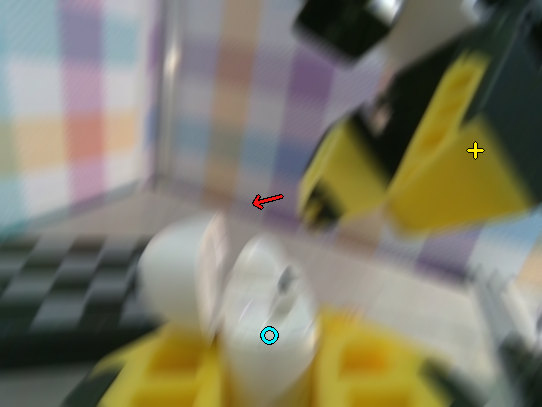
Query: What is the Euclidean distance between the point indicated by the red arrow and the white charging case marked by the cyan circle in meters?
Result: 0.749 m
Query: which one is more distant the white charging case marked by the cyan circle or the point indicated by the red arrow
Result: the point indicated by the red arrow
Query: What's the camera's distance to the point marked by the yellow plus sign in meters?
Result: 0.096 m
